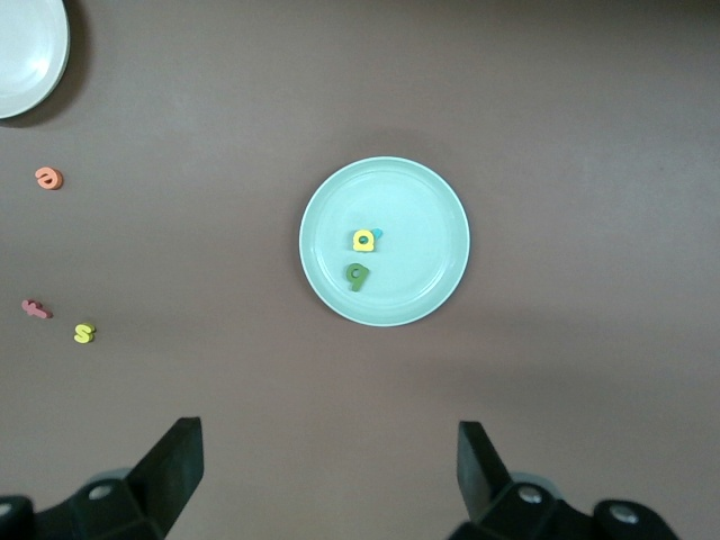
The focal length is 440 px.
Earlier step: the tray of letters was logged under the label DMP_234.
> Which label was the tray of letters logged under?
DMP_234
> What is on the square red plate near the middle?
The plate is round and light turquoise, not square and red; small foam-like letter shapes are on it.
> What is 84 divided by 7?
12
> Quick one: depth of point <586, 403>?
Approx. 56.3 cm
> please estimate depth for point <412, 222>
Approx. 52.3 cm
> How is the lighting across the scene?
The lighting is soft and somewhat dim, with gentle shadows around the plates.
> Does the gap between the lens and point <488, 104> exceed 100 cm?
No
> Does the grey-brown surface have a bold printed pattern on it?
No, it looks plain, with only soft shadows and slight variations in tone.
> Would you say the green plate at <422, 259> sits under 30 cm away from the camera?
No
